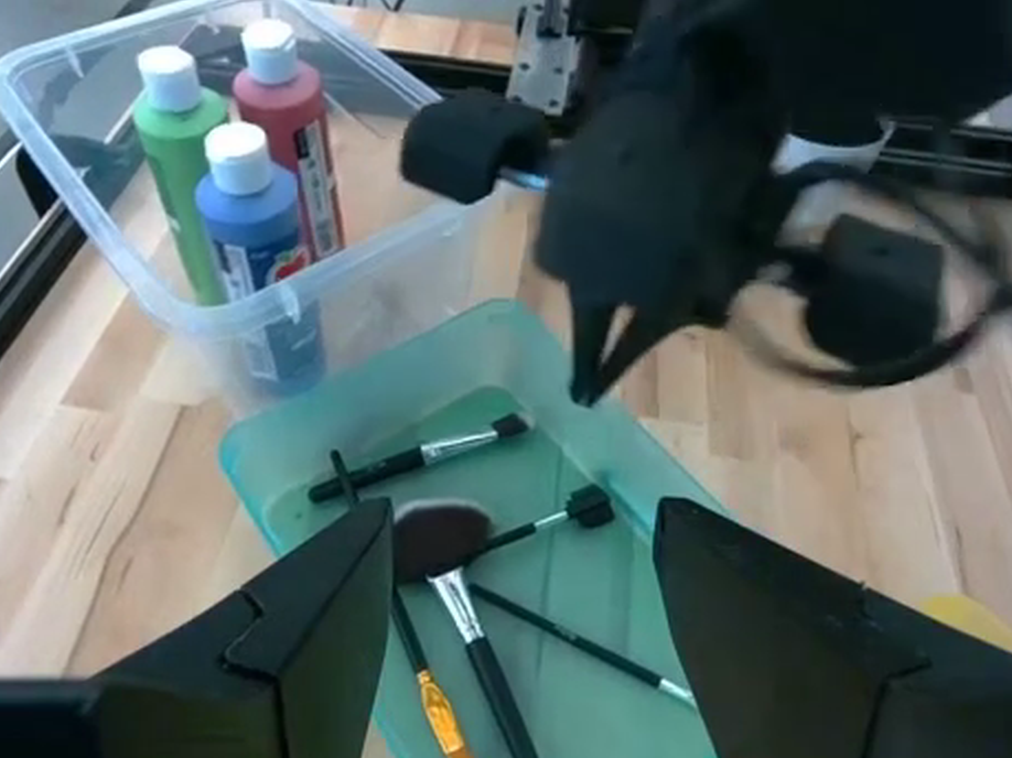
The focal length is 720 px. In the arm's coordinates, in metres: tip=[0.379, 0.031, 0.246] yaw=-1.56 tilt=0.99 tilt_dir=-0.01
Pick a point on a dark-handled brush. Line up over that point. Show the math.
Dark-handled brush: pixel (605, 655)
Where the gripper would land: below the picture
Gap right in the picture ≈ 0.069 m
Gap up in the picture ≈ 0.061 m
Picture right, in the arm's axes = (cos(yaw), sin(yaw)) = (cos(-1.56), sin(-1.56)) = (0.011, -1.000)
Picture up, in the arm's axes = (-sin(yaw), cos(yaw)) = (1.000, 0.011)
Move = gap right * picture right + gap up * picture up = 0.069 * (0.011, -1.000) + 0.061 * (1.000, 0.011) = (0.062, -0.068) m
Target = tip + move = (0.379, 0.031) + (0.062, -0.068) = (0.441, -0.037) m
Distance to move = sqrt(0.062^2 + (-0.068)^2) = 0.092 m
Lined up to begin with (within 0.02 m)? 0.092 >= 0.02, so no
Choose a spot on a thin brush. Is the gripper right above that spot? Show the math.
Thin brush: pixel (439, 710)
Where the gripper would land: below the picture
Gap right in the picture ≈ -0.014 m
Gap up in the picture ≈ 0.034 m
Picture right, in the arm's axes = (cos(yaw), sin(yaw)) = (cos(-1.56), sin(-1.56)) = (0.011, -1.000)
Picture up, in the arm's axes = (-sin(yaw), cos(yaw)) = (1.000, 0.011)
Move = gap right * picture right + gap up * picture up = -0.014 * (0.011, -1.000) + 0.034 * (1.000, 0.011) = (0.034, 0.014) m
Target = tip + move = (0.379, 0.031) + (0.034, 0.014) = (0.413, 0.045) m
Distance to move = sqrt(0.034^2 + 0.014^2) = 0.037 m
Lined up (within 0.02 m)? 0.037 >= 0.02, so no
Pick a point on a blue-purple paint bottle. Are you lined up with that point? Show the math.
Blue-purple paint bottle: pixel (248, 188)
Where the gripper would land: below the picture
Gap right in the picture ≈ -0.109 m
Gap up in the picture ≈ 0.231 m
Picture right, in the arm's axes = (cos(yaw), sin(yaw)) = (cos(-1.56), sin(-1.56)) = (0.011, -1.000)
Picture up, in the arm's axes = (-sin(yaw), cos(yaw)) = (1.000, 0.011)
Move = gap right * picture right + gap up * picture up = -0.109 * (0.011, -1.000) + 0.231 * (1.000, 0.011) = (0.230, 0.112) m
Target = tip + move = (0.379, 0.031) + (0.230, 0.112) = (0.609, 0.143) m
Distance to move = sqrt(0.230^2 + 0.112^2) = 0.256 m
Lined up (within 0.02 m)? 0.256 >= 0.02, so no
